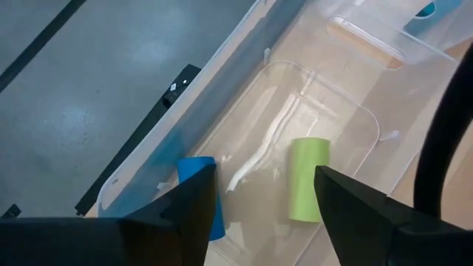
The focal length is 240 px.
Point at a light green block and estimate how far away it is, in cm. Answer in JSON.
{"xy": [309, 154], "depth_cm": 19.4}
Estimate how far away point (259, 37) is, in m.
0.206
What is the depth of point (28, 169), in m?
1.153
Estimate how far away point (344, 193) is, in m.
0.079
